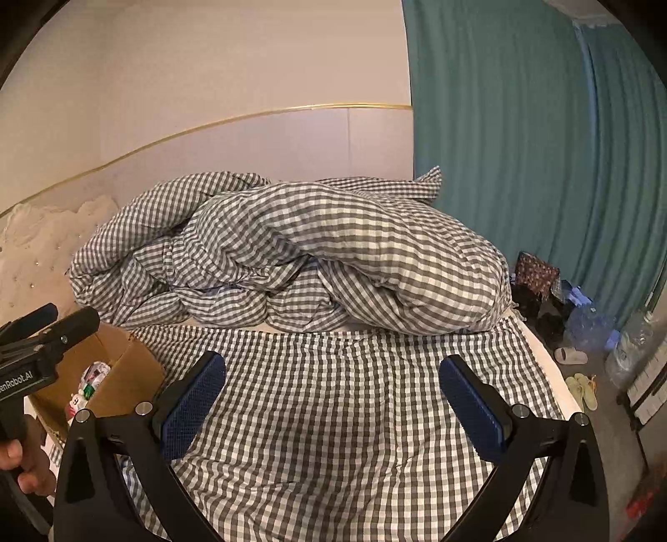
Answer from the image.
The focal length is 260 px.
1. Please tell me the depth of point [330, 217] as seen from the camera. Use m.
Point [330, 217] has a depth from the camera of 0.401 m.
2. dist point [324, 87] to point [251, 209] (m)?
Between point [324, 87] and point [251, 209], the distance is 1.016 m.
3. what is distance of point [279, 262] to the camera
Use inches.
The camera is separated from point [279, 262] by 22.0 in.
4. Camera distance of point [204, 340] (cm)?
From the lens, point [204, 340] is about 57.8 cm away.
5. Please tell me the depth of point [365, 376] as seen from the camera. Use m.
From the lens, point [365, 376] is about 0.471 m away.
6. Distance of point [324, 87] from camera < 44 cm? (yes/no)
No.
